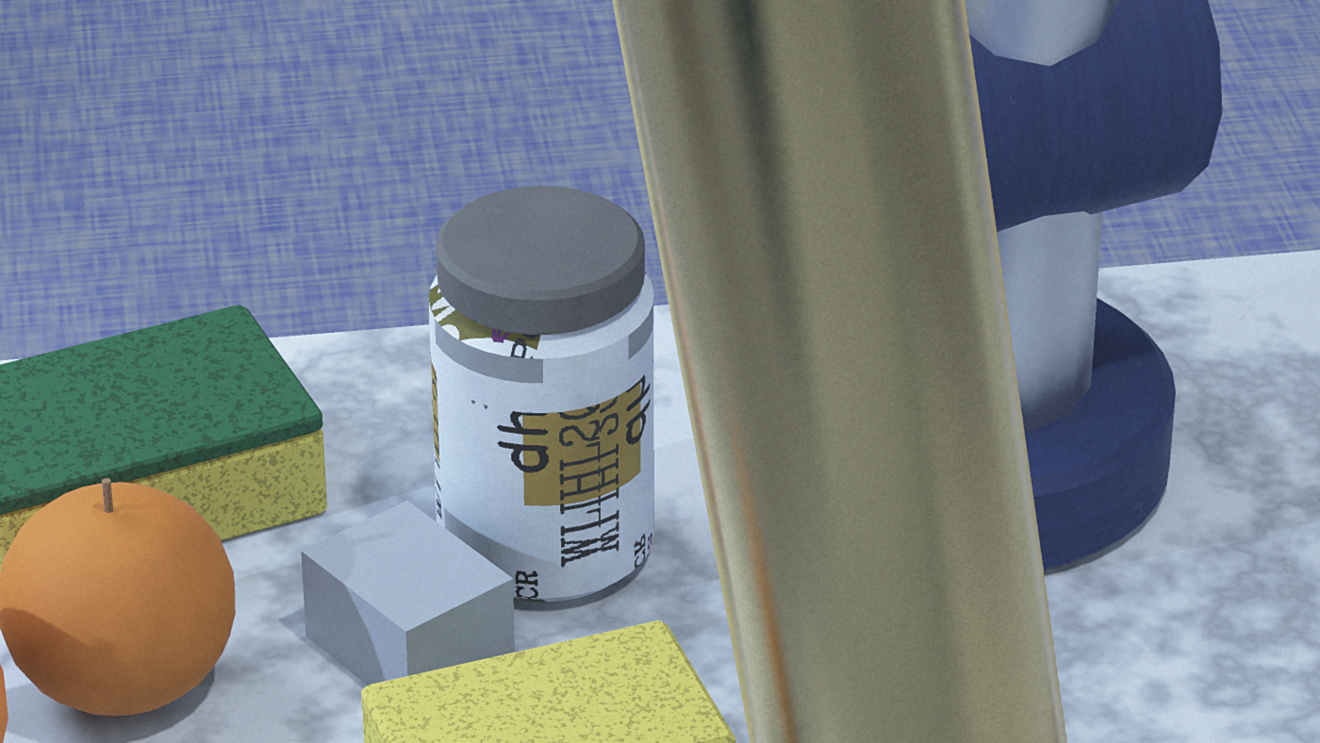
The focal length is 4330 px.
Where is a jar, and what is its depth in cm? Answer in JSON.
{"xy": [545, 388], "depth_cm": 122.7}
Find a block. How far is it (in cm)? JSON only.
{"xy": [404, 598], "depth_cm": 122.7}
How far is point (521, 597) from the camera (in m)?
1.27
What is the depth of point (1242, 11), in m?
2.92
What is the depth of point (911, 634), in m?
0.79
